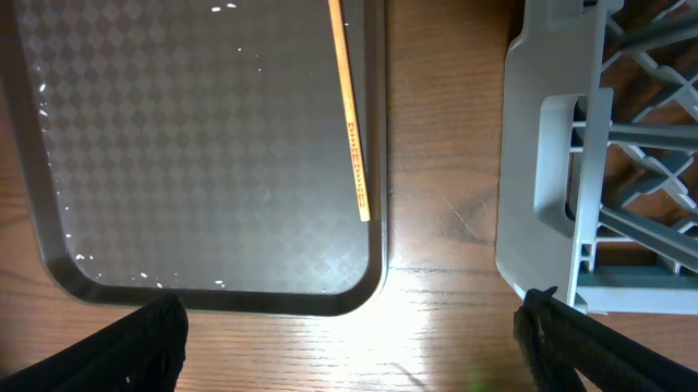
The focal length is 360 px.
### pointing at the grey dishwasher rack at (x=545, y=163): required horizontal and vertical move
right: 4.1in / up: 0.4in

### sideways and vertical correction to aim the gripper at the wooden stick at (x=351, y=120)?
right: 0.1in / up: 0.6in

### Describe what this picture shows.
A thin wooden stick lies in a dark tray on a wooden surface, with a plastic crate to the right and black gripper fingers at the bottom corners.

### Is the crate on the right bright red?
No, it's grey.

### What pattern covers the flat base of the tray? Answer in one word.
Checkered

